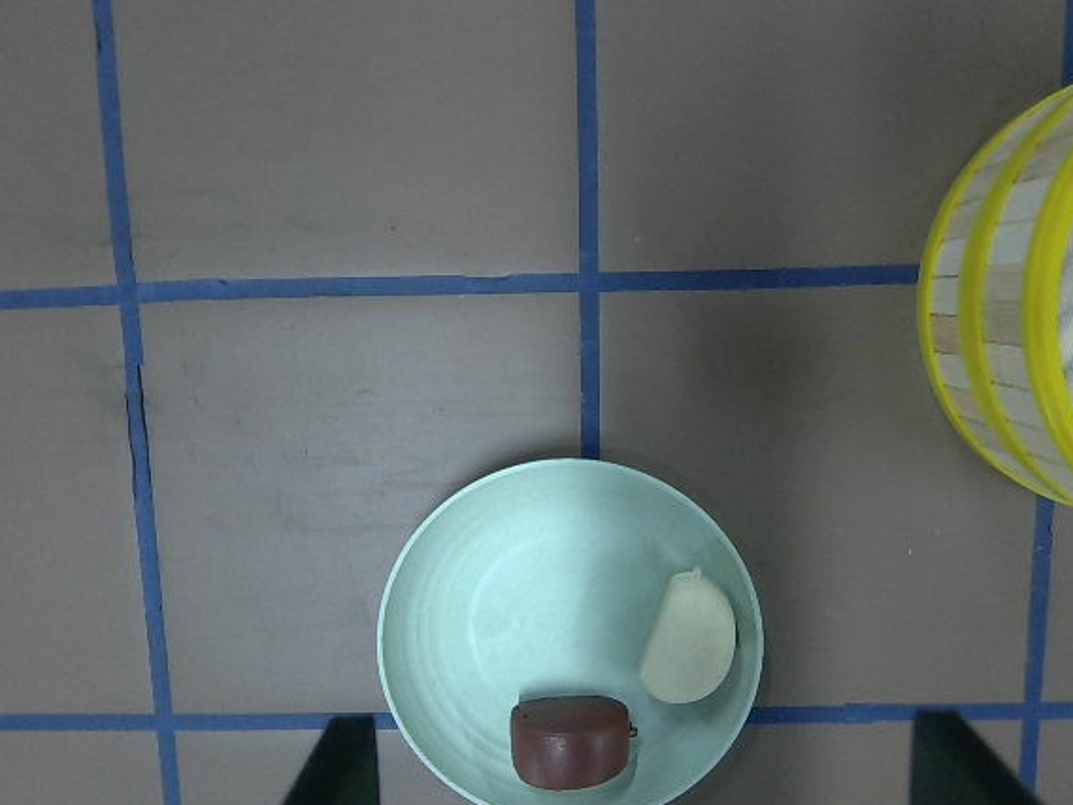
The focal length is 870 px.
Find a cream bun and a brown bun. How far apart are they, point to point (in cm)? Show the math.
Cream bun: at (689, 640), depth ≈ 43.4 cm
Brown bun: at (570, 743), depth ≈ 43.9 cm
Gap in the image plane ≈ 8.0 cm
Depth gap = 43.9 − 43.4 = 0.5 cm
Distance = √(gap in the image plane² + depth gap²) = √(8.0² + 0.5²) = 8.0 cm
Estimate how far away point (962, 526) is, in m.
0.463
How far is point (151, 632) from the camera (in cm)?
48.0
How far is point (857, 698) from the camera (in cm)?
47.8
